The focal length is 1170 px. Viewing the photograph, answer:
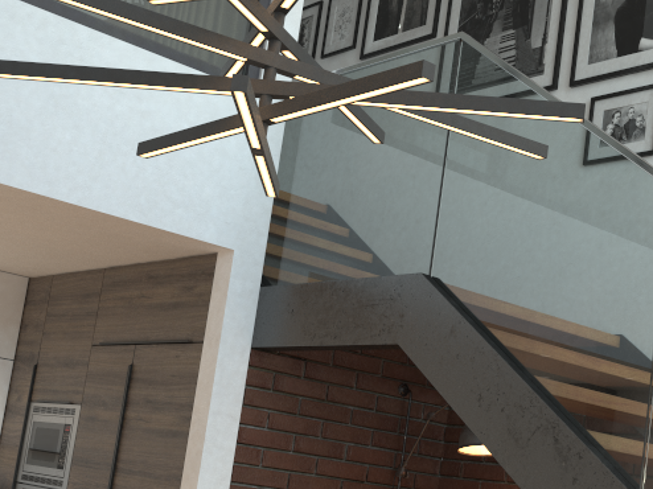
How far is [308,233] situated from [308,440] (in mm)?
948

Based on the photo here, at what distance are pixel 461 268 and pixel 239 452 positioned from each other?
142 cm

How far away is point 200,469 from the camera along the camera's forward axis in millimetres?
4867

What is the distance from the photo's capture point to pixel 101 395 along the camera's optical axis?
18.7ft

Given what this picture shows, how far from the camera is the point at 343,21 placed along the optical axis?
729 centimetres

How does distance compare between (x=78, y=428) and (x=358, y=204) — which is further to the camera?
(x=78, y=428)

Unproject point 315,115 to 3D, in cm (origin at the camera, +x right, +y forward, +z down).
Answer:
(-5, 518, -56)

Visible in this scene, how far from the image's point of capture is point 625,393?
11.4 feet

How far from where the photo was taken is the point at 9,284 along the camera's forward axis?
261 inches

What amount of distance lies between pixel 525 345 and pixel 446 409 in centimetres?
195

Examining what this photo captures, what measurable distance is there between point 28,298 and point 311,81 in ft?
16.0

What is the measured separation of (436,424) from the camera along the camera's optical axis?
571 cm

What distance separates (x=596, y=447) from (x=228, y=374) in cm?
193

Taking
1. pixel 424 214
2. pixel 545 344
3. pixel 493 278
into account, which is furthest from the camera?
pixel 424 214

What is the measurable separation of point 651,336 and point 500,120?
1108 millimetres

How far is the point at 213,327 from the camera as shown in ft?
16.6

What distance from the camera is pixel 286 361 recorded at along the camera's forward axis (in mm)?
5178

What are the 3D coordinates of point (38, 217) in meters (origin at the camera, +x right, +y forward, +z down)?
(-1.19, 4.99, -0.11)

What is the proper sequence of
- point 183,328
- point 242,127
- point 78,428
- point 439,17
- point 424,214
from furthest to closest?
1. point 439,17
2. point 78,428
3. point 183,328
4. point 424,214
5. point 242,127

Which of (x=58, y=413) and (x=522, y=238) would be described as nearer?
(x=522, y=238)

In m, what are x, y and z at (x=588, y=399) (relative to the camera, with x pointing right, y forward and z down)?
(0.82, 3.59, 0.48)

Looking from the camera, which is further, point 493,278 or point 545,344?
point 493,278

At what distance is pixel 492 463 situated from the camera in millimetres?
5438
